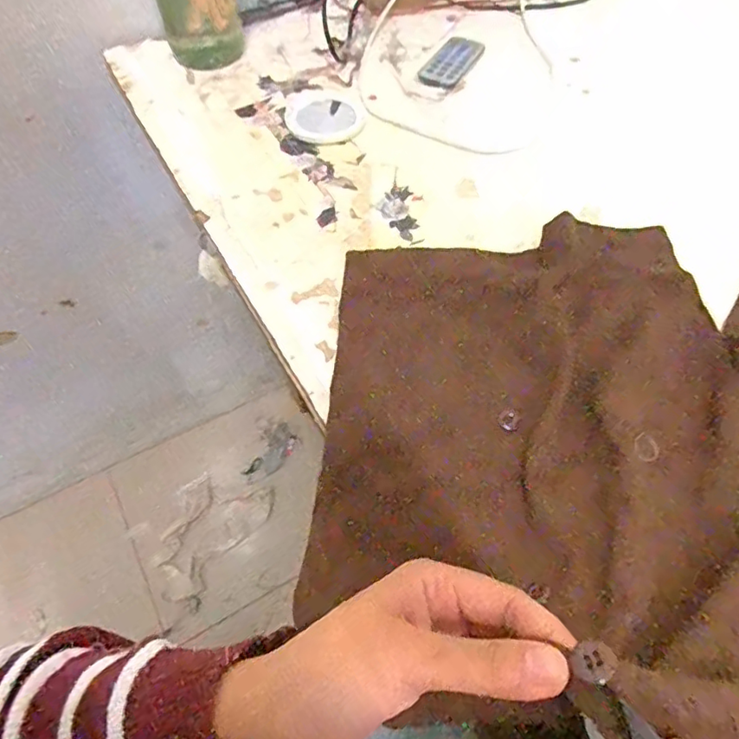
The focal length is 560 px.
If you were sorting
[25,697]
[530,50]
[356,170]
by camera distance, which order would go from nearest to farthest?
[25,697] < [356,170] < [530,50]

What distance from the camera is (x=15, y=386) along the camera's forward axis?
904 millimetres

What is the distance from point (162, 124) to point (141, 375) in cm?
61.7

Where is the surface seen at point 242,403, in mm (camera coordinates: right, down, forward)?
(-269, 73, 1186)

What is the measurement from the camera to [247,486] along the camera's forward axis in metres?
1.123

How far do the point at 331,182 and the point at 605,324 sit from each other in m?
0.253

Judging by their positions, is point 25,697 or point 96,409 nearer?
point 25,697

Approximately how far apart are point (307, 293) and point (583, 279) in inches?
7.96

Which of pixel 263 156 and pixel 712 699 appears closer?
pixel 712 699

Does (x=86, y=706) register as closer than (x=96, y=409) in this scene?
Yes

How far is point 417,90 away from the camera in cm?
54.9

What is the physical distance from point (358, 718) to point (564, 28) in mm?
690

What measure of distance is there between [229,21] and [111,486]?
2.943 ft

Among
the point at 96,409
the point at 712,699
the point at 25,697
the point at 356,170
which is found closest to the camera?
the point at 712,699

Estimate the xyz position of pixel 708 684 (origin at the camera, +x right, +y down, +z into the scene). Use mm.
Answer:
(145, 135, 239)

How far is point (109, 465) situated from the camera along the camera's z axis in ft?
3.681

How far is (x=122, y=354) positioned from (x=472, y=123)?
0.737 meters

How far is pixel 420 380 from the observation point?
36.6 cm

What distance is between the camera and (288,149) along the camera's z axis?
51.1 centimetres

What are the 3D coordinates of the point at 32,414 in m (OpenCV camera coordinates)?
(-0.584, 0.079, 0.967)

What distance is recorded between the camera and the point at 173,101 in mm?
542

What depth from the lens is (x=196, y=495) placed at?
1.095m

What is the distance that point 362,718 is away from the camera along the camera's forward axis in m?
0.194
